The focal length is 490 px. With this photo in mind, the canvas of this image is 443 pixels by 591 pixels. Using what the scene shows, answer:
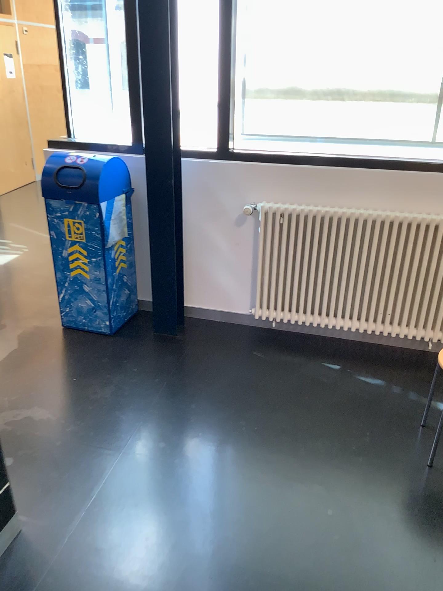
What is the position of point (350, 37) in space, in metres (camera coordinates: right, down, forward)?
(0.69, -1.34, 2.62)

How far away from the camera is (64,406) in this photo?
2.44 meters

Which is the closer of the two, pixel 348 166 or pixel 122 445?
pixel 122 445

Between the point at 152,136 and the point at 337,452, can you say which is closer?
the point at 337,452

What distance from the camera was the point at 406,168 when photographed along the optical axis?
2.65 meters

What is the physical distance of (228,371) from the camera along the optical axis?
9.06 ft

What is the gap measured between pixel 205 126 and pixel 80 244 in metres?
1.01

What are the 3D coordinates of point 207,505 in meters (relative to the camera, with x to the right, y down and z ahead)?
(-0.05, 0.84, 1.90)

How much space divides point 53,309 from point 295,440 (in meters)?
1.96

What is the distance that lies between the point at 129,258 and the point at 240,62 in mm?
1354

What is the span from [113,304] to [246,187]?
1.13m

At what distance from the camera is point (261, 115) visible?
9.57 ft

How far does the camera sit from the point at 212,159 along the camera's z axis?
2904 millimetres

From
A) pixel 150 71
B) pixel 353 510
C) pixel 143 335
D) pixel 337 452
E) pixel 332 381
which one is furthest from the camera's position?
pixel 143 335

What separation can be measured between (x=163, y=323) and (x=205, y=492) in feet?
4.22

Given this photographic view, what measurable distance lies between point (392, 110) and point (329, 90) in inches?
14.2

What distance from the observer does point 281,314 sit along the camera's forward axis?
10.2 feet

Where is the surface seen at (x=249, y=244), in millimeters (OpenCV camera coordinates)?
(176, -273, 3027)

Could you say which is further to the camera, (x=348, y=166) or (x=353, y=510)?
(x=348, y=166)

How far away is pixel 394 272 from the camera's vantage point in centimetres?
280

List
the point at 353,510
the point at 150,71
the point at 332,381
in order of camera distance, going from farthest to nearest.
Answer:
the point at 332,381, the point at 150,71, the point at 353,510

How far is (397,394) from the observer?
2576 millimetres

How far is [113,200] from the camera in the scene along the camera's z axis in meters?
2.94
